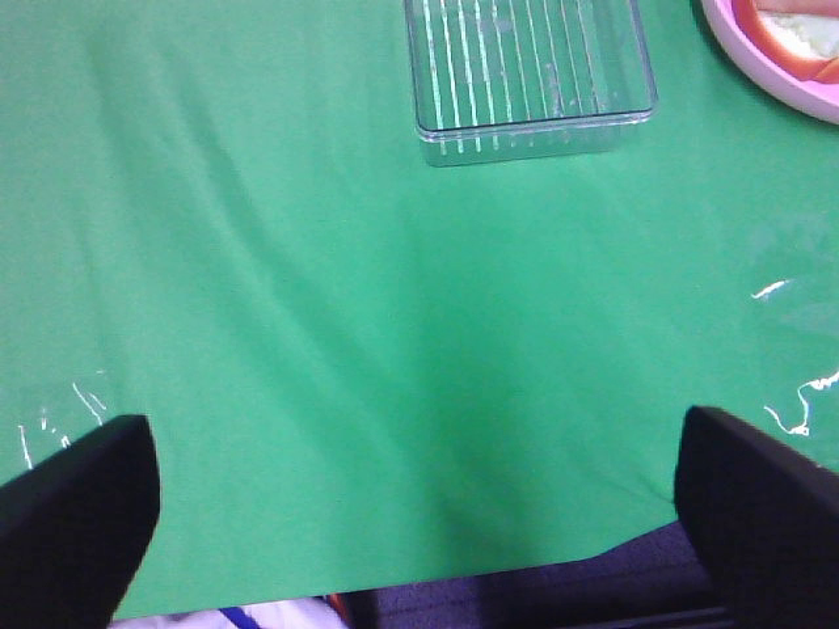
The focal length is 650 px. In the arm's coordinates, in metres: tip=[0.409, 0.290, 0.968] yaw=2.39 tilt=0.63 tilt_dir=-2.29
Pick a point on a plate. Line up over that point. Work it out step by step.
Plate: at (817, 98)
Spot straight below the gripper: (415, 458)
Gap right in the picture ≈ 0.228 m
Gap up in the picture ≈ 0.204 m
Picture right, in the arm's axes = (cos(yaw), sin(yaw)) = (cos(2.39), sin(2.39)) = (-0.731, 0.683)
Picture up, in the arm's axes = (-sin(yaw), cos(yaw)) = (-0.683, -0.731)
Move = gap right × picture right + gap up × picture up = 0.228 × (-0.731, 0.683) + 0.204 × (-0.683, -0.731) = (-0.306, 0.007) m
New position = tip + move = (0.409, 0.290) + (-0.306, 0.007) = (0.103, 0.297) m
Length of the move = √((-0.306)² + 0.007²) = 0.306 m
Lined up already (within 0.02 m)? 0.306 ≥ 0.02, so no
